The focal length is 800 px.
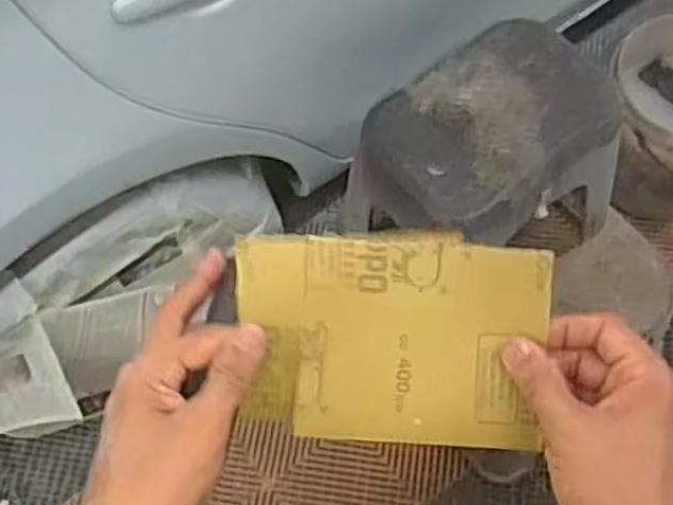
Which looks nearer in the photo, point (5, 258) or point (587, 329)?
point (587, 329)

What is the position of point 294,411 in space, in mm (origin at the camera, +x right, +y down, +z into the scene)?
(-24, 90, 455)

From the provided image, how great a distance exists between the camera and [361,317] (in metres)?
0.461

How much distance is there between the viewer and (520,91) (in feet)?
3.602

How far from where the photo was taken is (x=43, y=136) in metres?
0.930

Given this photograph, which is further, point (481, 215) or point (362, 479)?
point (362, 479)

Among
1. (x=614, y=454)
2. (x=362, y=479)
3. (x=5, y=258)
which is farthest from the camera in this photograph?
(x=362, y=479)

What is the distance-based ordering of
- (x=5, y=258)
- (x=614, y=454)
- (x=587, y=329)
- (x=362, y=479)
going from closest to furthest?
(x=614, y=454) → (x=587, y=329) → (x=5, y=258) → (x=362, y=479)

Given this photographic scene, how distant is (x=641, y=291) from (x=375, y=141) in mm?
550

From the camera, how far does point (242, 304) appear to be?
44.3cm

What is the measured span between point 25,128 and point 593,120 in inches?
28.29

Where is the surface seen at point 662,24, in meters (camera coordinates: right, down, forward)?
(0.632, -0.440, 1.557)

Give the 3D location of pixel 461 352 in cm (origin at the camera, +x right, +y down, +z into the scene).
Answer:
(7.2, 5.7, 46.1)

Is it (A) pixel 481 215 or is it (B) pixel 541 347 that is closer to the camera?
(B) pixel 541 347

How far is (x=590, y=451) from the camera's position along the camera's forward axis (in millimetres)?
403

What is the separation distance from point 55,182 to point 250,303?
2.053 ft

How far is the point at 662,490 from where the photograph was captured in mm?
387

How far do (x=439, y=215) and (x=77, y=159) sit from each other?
45.8cm

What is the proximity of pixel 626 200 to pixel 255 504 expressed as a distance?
0.908 metres

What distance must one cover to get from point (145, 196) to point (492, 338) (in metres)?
0.782

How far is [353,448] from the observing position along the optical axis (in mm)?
1491

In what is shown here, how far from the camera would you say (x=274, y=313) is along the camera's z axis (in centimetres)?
44.8

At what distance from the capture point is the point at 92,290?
1.196m
